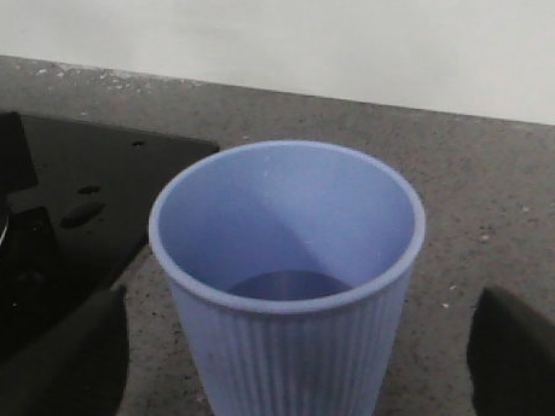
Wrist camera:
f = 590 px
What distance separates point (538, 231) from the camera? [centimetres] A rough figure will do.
About 34 cm.
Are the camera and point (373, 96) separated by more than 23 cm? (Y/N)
Y
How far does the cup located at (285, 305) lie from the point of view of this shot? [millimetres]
Around 153 mm.
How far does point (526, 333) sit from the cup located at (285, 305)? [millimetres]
Straight line: 72 mm.
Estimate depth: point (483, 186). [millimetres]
Looks like 378 mm.
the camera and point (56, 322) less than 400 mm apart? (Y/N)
Y
